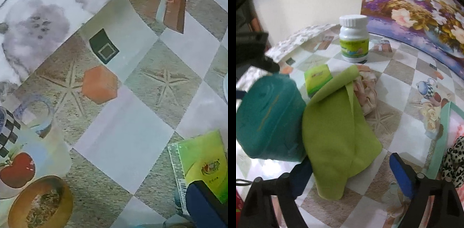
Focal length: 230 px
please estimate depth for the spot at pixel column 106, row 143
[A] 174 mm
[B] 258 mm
[A] 174 mm
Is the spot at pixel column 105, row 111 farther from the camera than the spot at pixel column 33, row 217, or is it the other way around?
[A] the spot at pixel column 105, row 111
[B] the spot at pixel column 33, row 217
[A] the spot at pixel column 105, row 111
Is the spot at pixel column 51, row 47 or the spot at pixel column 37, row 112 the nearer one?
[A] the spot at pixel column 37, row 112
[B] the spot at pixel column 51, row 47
[A] the spot at pixel column 37, row 112
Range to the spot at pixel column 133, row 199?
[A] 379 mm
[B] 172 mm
[B] 172 mm
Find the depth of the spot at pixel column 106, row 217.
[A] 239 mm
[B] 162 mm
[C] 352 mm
[B] 162 mm
